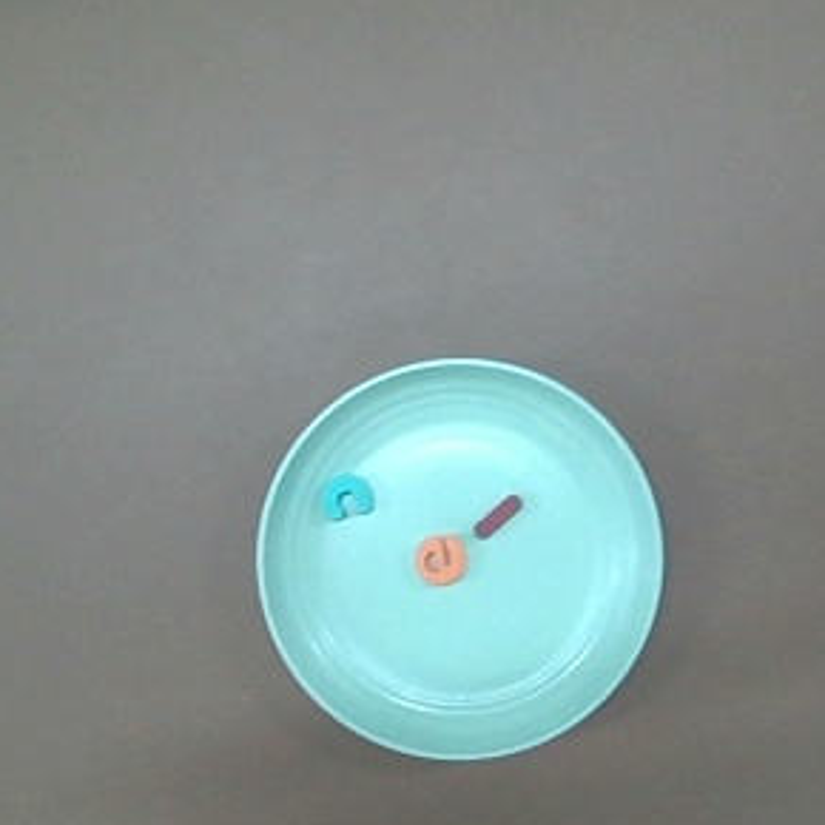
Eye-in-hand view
What would you say the width of the green plate seen at (476, 667) is, in cm?
=> approx. 19.7 cm
What's the camera depth reading for the green plate seen at (476, 667), in cm?
=> approx. 56.1 cm
